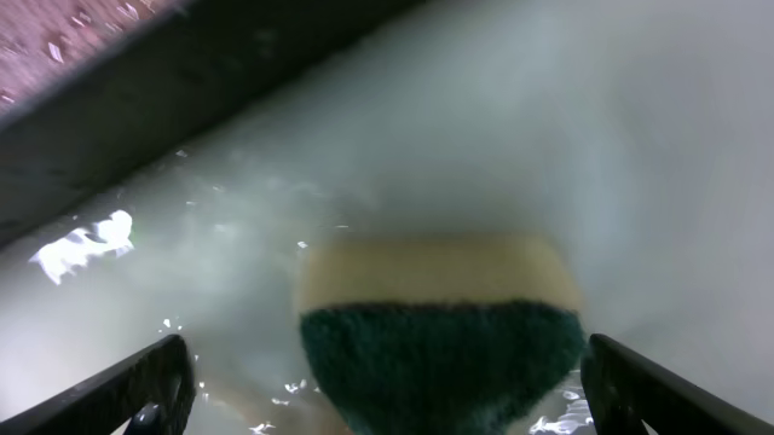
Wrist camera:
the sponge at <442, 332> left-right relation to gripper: right
